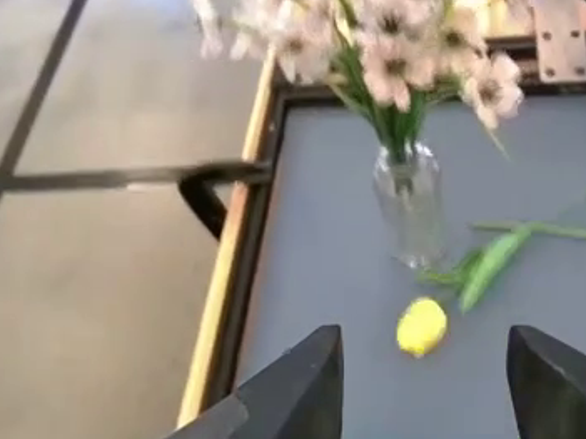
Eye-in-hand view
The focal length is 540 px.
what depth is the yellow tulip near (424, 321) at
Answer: about 45.1 cm
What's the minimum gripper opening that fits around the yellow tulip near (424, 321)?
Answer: about 4.8 cm
